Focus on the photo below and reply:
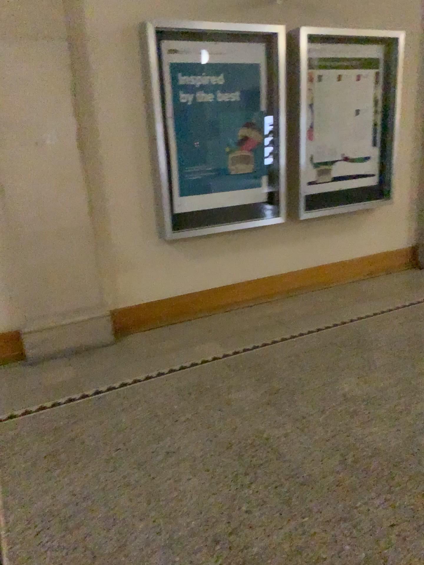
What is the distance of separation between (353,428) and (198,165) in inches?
85.8

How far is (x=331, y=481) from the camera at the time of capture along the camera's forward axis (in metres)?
2.02

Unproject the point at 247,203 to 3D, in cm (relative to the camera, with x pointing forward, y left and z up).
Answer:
(386, -30, 61)

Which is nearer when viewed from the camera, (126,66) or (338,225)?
(126,66)

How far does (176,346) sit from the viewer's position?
341cm

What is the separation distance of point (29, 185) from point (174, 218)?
42.5 inches

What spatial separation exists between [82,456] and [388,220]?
11.9ft

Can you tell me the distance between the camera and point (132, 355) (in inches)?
130

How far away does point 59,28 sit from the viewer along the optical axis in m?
2.93

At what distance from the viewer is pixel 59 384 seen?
2959 millimetres

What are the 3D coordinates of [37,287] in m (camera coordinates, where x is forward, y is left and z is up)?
(3.20, 1.19, -0.07)

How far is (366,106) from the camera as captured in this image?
13.5ft

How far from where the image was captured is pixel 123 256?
11.6 feet

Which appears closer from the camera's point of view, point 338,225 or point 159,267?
point 159,267

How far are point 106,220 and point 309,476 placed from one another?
222 cm

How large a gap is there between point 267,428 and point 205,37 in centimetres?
269

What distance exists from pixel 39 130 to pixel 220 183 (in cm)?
139

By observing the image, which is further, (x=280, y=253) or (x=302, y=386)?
(x=280, y=253)

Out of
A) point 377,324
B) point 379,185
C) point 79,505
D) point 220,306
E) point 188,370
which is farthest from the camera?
point 379,185

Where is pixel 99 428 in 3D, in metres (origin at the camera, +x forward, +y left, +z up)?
(2.49, 0.60, -0.81)

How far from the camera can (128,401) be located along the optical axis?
2.73m

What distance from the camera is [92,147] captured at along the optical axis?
10.6 ft

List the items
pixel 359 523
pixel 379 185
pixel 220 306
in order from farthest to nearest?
pixel 379 185 > pixel 220 306 > pixel 359 523
